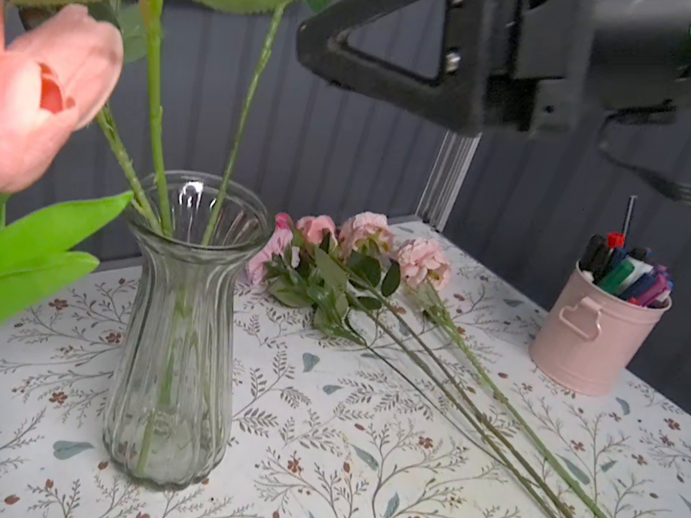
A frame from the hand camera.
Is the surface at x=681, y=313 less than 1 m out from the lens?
Yep.

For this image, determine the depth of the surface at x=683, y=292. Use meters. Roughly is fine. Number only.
0.76

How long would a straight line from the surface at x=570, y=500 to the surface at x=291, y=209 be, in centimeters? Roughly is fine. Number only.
46

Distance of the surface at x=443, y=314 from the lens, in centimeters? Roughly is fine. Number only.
70

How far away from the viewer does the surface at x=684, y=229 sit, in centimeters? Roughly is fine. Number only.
76

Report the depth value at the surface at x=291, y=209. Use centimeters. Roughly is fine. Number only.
79

